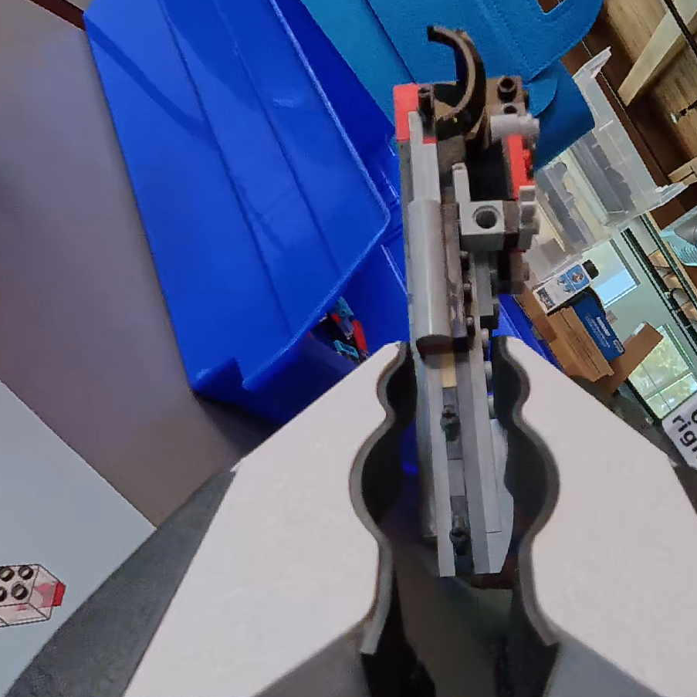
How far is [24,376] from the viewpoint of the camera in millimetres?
189

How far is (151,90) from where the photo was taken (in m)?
0.330

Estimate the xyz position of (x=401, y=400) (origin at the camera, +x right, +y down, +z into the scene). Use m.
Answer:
(0.012, 0.011, 0.121)

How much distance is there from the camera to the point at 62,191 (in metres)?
0.268

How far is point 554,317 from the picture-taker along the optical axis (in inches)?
66.20

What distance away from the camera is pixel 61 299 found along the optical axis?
0.733 feet

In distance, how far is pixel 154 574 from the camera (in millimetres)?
81

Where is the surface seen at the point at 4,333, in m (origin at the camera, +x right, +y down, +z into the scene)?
(-0.091, -0.001, 0.194)

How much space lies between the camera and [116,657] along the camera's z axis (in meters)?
0.071

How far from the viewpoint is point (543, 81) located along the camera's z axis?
1.825 feet

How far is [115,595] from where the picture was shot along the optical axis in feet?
0.258

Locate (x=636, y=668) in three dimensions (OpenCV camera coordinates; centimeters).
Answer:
(3.1, 3.4, 5.8)
